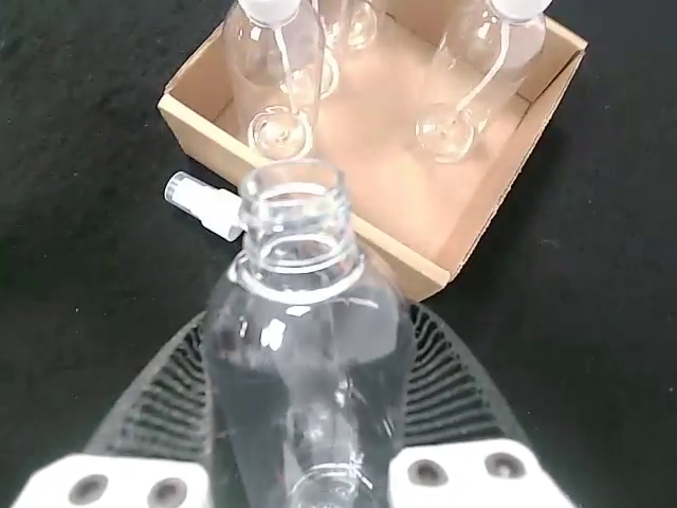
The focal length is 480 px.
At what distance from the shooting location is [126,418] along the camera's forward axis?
0.087m

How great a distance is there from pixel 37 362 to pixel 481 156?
0.261 meters

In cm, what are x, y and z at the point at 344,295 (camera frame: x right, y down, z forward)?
(0.2, 1.0, 10.3)

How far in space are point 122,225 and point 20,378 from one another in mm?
89

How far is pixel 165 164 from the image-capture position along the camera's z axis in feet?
0.886

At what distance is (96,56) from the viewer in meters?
0.288

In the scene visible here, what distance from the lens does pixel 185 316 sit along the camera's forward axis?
24.7cm

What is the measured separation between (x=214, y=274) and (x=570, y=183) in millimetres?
206

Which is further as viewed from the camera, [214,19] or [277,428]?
[214,19]

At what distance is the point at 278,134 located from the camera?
0.241 metres

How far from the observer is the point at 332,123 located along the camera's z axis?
0.911 ft

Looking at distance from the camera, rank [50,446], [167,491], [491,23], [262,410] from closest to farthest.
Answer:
[167,491] < [262,410] < [491,23] < [50,446]

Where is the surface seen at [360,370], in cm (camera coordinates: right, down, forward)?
(0.6, 2.6, 10.3)

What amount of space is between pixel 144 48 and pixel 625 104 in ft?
0.961

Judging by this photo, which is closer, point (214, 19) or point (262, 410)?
point (262, 410)

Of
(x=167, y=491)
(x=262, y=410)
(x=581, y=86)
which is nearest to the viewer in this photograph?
(x=167, y=491)

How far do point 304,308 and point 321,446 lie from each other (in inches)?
1.25

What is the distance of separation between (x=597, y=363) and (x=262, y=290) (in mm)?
215

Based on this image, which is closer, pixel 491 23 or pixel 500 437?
pixel 500 437

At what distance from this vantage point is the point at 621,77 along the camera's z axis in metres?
0.297

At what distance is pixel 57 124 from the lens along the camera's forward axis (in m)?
0.274

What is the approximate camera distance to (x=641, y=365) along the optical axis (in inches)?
9.77

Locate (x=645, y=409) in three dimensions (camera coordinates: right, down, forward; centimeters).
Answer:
(15.8, 8.0, 24.2)
